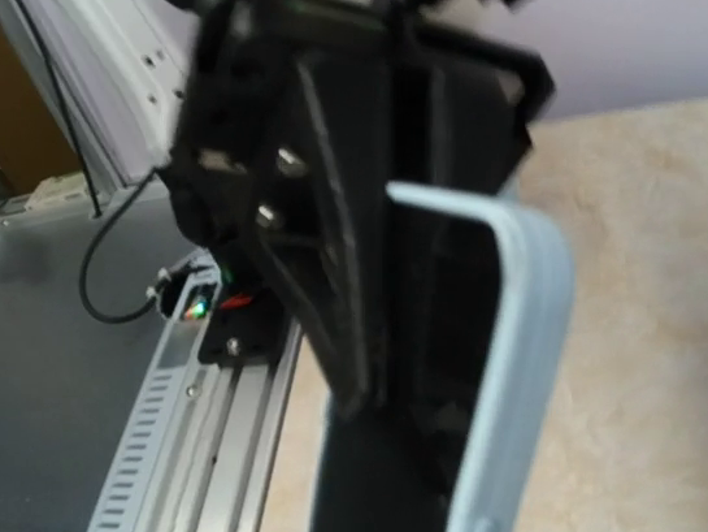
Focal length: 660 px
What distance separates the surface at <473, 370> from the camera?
12.8 centimeters
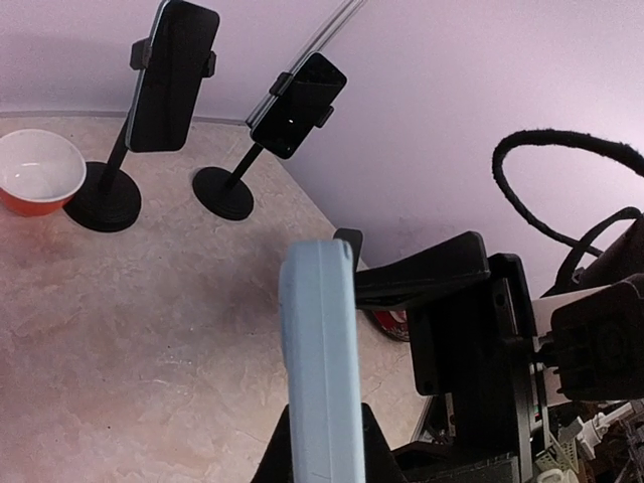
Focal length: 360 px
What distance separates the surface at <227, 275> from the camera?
46.7 centimeters
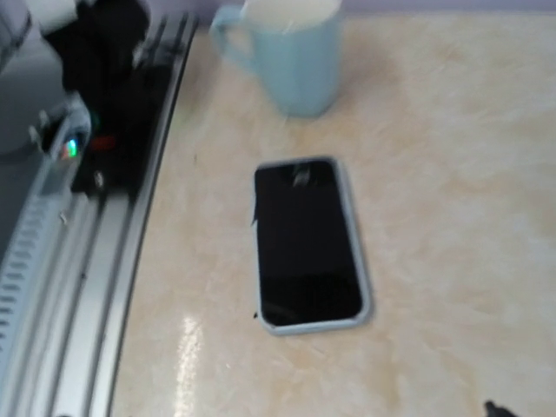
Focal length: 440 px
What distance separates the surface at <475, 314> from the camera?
28.5 centimeters
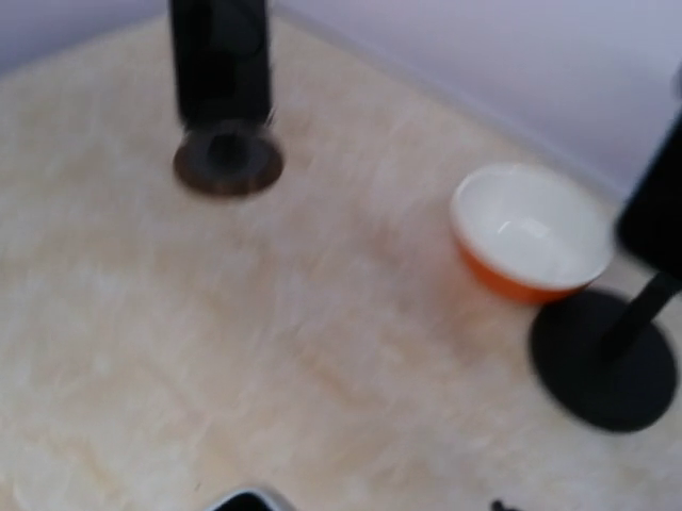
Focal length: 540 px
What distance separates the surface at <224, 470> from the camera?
28.8 centimeters
